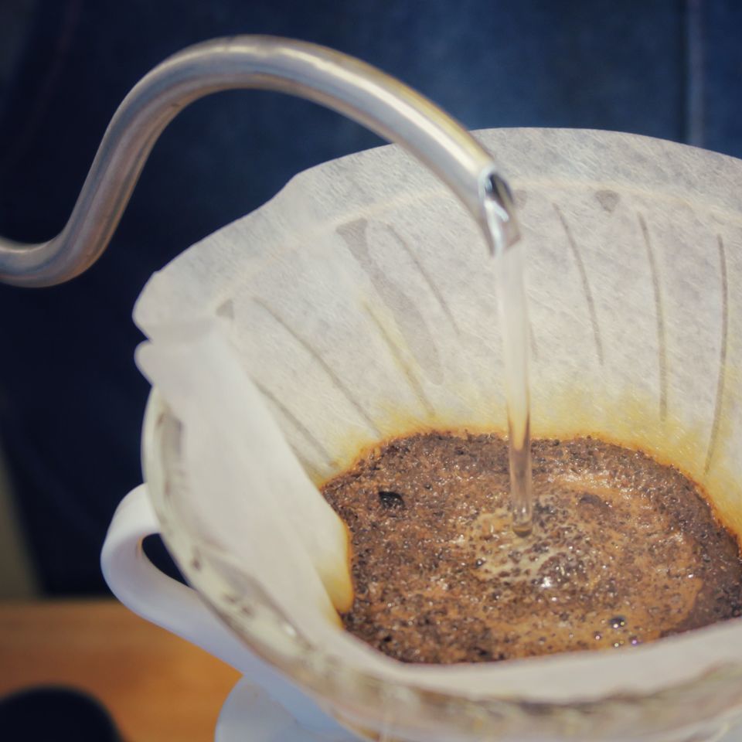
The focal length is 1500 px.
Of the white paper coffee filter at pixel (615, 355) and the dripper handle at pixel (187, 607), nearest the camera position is the dripper handle.
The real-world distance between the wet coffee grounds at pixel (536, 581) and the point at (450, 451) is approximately 1.3 inches.
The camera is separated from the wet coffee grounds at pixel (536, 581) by 8.7 inches.
